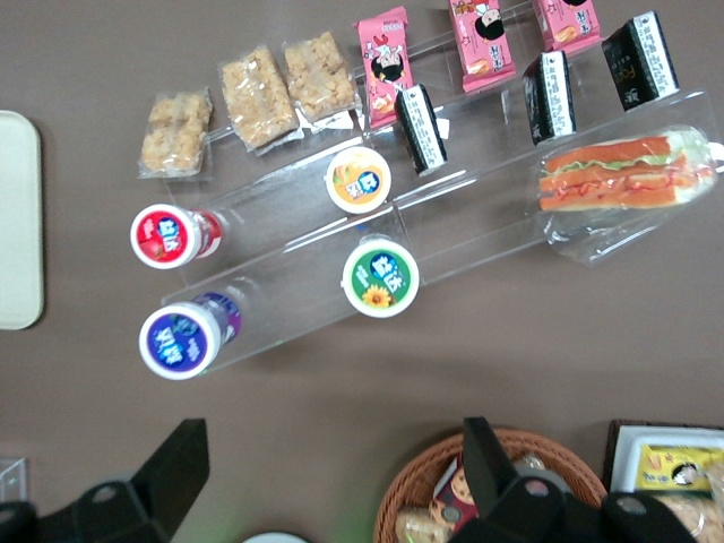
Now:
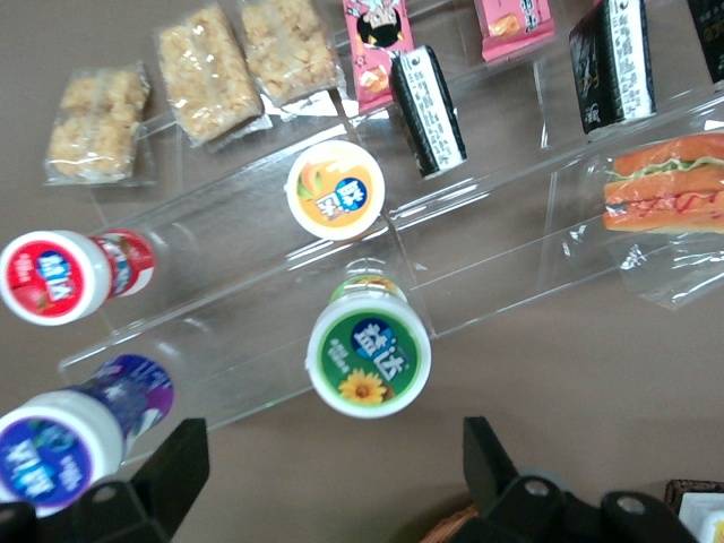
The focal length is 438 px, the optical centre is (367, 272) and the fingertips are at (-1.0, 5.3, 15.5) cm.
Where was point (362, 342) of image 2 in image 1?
[376, 268]
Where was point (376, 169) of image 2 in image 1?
[385, 166]
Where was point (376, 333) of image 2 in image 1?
[385, 262]
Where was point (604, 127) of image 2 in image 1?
[544, 140]
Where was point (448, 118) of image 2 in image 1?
[434, 133]
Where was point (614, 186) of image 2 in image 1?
[545, 179]
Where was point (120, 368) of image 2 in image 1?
[210, 297]
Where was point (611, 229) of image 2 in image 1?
[544, 209]
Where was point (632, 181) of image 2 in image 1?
[556, 176]
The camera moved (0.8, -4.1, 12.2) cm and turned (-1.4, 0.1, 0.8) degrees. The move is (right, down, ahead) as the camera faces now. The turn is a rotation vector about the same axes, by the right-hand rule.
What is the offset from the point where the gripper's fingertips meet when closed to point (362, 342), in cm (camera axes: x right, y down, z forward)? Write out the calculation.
In image 1: (376, 268)
Lens distortion: small
Without the rotation = (376, 268) rotated by (1.4, -0.1, -0.8) degrees = (375, 257)
Disparity in y = 257 − 342 = -85 px
Pixels from centre = 257 − 272 = -15 px
Depth = (focal length × move down − pixels from centre × move ahead) / disparity = (438 × (-4.1) − (-15) × 12.2) / (-85) = (-1795.8 − (-183)) / (-85) = -1612.8 / (-85) = 19.0 cm
Right of the camera = (x − centre x) × depth / focal length = (362 − 367) × 19.0 / 438 = -0.2 cm
Down from the camera = (y − centre y) × depth / focal length = (342 − 272) × 19.0 / 438 = 3.0 cm
Offset = (right, down, depth) − fingertips = (-0.2, 3.0, 19.0) − (-1.0, 5.3, 15.5) = (0.8, -2.3, 3.5) cm
Between the fingers? no
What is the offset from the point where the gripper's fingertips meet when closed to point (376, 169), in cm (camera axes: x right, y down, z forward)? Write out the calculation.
In image 1: (385, 166)
Lens distortion: small
Without the rotation = (385, 166) rotated by (1.4, -0.1, -0.8) degrees = (383, 154)
Disparity in y = 154 − 169 = -15 px
Pixels from centre = 154 − 272 = -118 px
Depth = (focal length × move down − pixels from centre × move ahead) / disparity = (438 × (-4.1) − (-118) × 12.2) / (-15) = (-1795.8 − (-1439.6)) / (-15) = -356.2 / (-15) = 23.7 cm
Right of the camera = (x − centre x) × depth / focal length = (376 − 367) × 23.7 / 438 = 0.5 cm
Down from the camera = (y − centre y) × depth / focal length = (169 − 272) × 23.7 / 438 = -5.6 cm
Offset = (right, down, depth) − fingertips = (0.5, -5.6, 23.7) − (-1.0, 5.3, 15.5) = (1.5, -10.9, 8.2) cm
Between the fingers? no
